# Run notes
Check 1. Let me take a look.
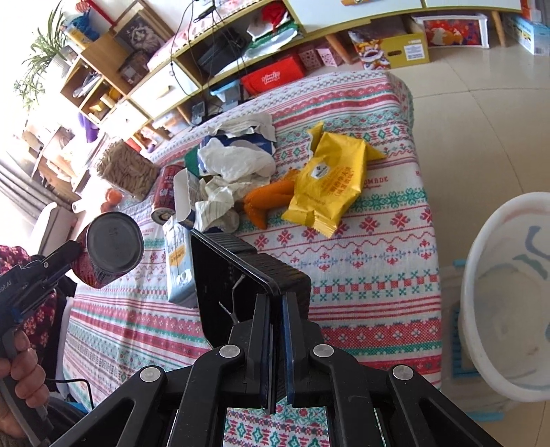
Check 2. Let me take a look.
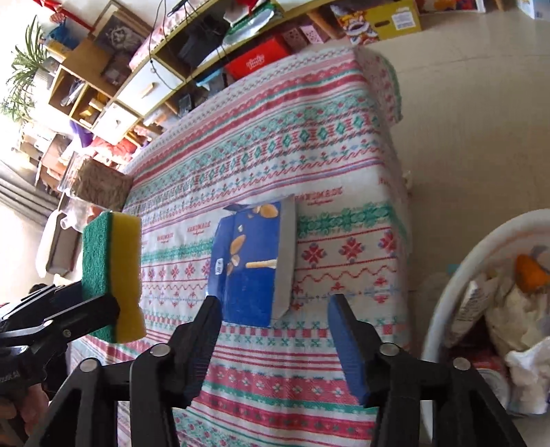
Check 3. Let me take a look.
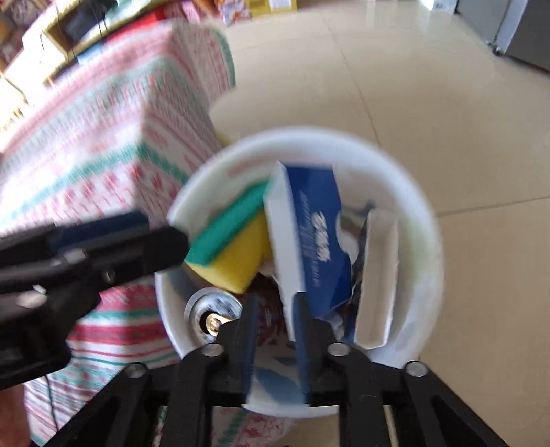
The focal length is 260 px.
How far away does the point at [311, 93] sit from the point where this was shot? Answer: 535 mm
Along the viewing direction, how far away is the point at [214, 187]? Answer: 182 mm
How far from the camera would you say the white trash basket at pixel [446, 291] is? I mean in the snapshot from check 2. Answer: 132 mm
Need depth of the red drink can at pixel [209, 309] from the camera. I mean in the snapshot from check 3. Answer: 156 mm
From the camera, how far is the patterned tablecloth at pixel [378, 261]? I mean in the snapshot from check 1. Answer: 197 mm
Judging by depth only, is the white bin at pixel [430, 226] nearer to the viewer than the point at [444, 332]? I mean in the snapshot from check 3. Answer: yes
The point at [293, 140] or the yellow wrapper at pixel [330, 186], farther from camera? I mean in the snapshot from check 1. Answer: the point at [293, 140]
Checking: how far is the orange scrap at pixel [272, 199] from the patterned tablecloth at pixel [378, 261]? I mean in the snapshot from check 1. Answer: 121 mm
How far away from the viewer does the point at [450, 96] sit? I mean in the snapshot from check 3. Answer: 481 mm
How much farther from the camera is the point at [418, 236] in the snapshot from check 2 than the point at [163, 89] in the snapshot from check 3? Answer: 198 mm
